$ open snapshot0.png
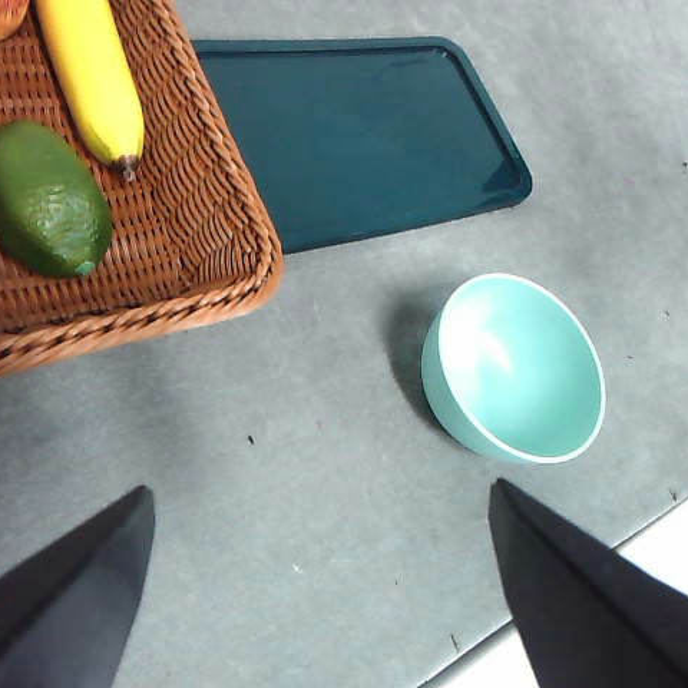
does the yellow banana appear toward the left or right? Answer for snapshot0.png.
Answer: left
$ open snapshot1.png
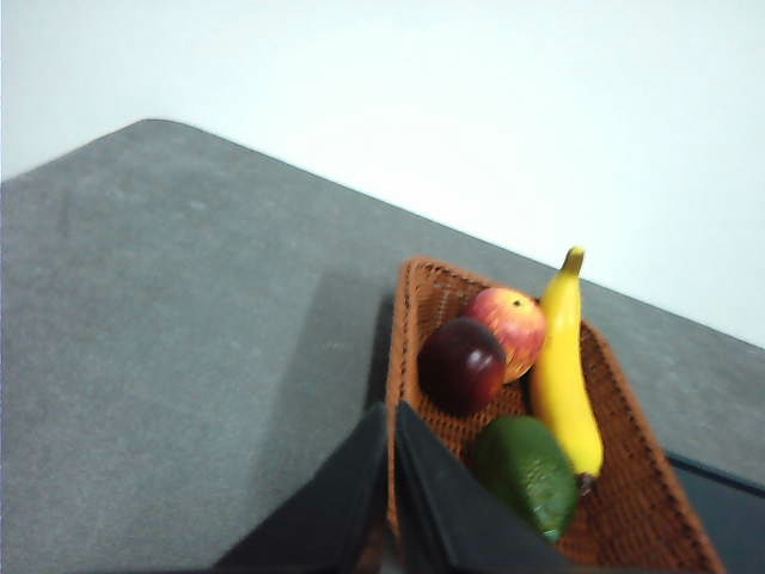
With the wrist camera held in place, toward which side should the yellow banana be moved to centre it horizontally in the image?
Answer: left
